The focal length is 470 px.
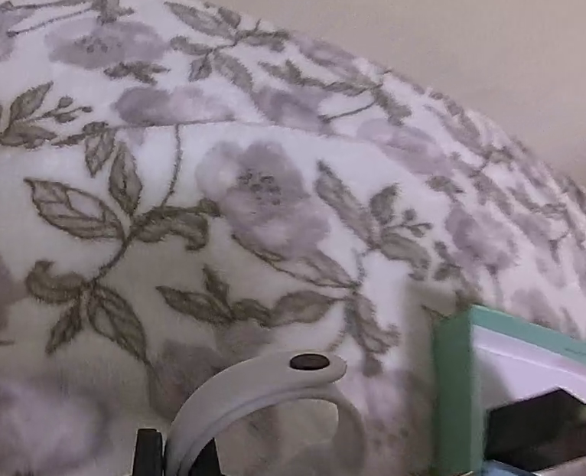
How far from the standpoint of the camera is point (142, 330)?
7.15 inches

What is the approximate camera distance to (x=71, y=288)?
0.179 meters

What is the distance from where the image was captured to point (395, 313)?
0.241 metres

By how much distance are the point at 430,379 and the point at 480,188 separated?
17.2cm

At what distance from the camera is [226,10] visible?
34.2 cm

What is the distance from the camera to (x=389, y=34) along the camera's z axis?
0.369 m

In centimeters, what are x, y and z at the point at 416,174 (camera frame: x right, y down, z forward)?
(8.4, -4.4, 30.9)

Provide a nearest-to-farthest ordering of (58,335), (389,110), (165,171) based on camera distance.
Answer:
(58,335)
(165,171)
(389,110)

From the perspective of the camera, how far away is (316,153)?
0.271 meters

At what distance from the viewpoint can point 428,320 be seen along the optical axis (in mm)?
248

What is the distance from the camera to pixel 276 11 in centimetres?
35.3

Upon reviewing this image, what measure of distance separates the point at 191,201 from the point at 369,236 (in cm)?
9.9

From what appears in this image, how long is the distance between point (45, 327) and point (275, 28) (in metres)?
0.288

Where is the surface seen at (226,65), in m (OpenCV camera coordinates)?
(-0.038, -0.117, 0.300)

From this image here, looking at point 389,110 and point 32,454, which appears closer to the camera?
point 32,454

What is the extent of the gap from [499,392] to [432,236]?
10.0 cm

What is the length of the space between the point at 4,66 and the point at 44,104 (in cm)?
4.8

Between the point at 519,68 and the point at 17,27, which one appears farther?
the point at 519,68

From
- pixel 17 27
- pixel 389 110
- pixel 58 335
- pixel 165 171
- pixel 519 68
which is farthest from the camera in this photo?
pixel 519 68

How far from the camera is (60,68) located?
24.8cm

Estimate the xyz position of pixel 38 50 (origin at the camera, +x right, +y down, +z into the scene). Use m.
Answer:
(-0.150, -0.128, 0.252)

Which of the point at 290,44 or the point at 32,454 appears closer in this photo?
the point at 32,454

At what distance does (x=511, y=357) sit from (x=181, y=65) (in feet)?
0.886
